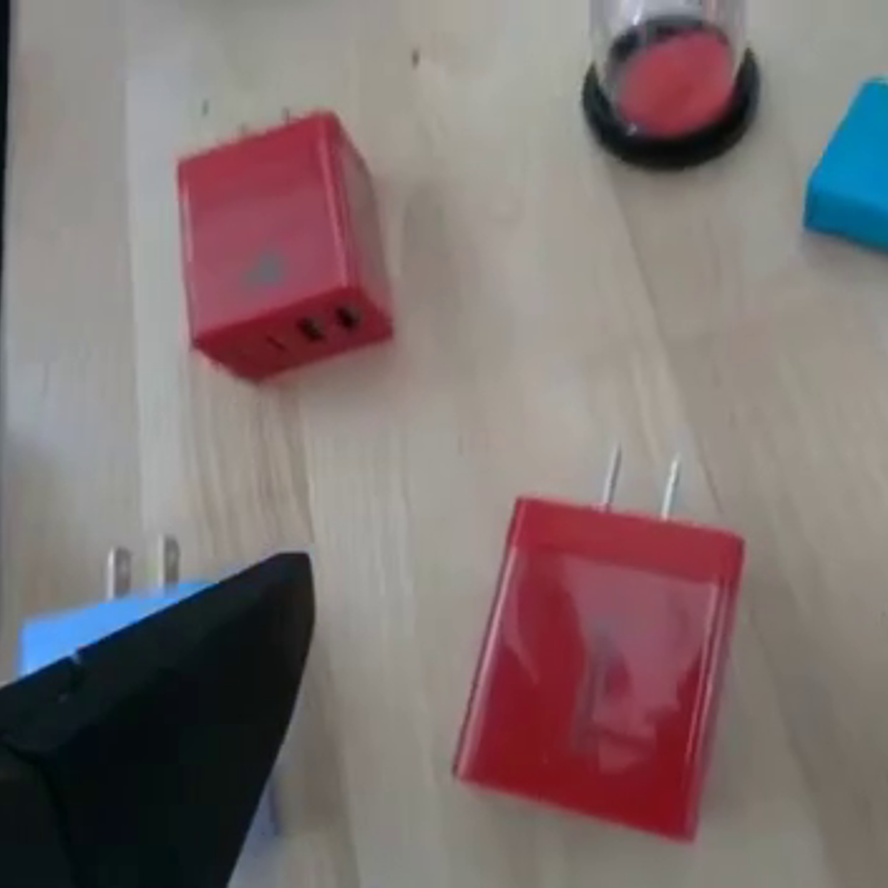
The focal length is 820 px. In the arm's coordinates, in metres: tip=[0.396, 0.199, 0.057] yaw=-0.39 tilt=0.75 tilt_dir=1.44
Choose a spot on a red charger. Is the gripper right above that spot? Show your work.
Red charger: at (587, 725)
Going straight down, the gripper lands at: (653, 634)
Gap right in the image ≈ -0.013 m
Gap up in the image ≈ -0.016 m
Image right, in the arm's axes = (cos(yaw), sin(yaw)) = (cos(-0.39), sin(-0.39)) = (0.925, -0.380)
Image up, in the arm's axes = (-sin(yaw), cos(yaw)) = (0.380, 0.925)
Move = gap right × image right + gap up × image up = -0.013 × (0.925, -0.380) + (-0.016) × (0.380, 0.925) = (-0.018, -0.010) m
Target = tip + move = (0.396, 0.199) + (-0.018, -0.010) = (0.378, 0.189) m
Length of the move = √((-0.018)² + (-0.010)²) = 0.021 m
Lined up (within 0.02 m)? 0.021 ≥ 0.02, so no
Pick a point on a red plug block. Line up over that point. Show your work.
Red plug block: at (275, 189)
Going straight down, the gripper lands at: (653, 634)
Gap right in the image ≈ -0.088 m
Gap up in the image ≈ 0.111 m
Image right, in the arm's axes = (cos(yaw), sin(yaw)) = (cos(-0.39), sin(-0.39)) = (0.925, -0.380)
Image up, in the arm's axes = (-sin(yaw), cos(yaw)) = (0.380, 0.925)
Move = gap right × image right + gap up × image up = -0.088 × (0.925, -0.380) + 0.111 × (0.380, 0.925) = (-0.039, 0.136) m
Target = tip + move = (0.396, 0.199) + (-0.039, 0.136) = (0.357, 0.335) m
Length of the move = √((-0.039)² + 0.136²) = 0.141 m
Already lined up (within 0.02 m)? 0.141 ≥ 0.02, so no
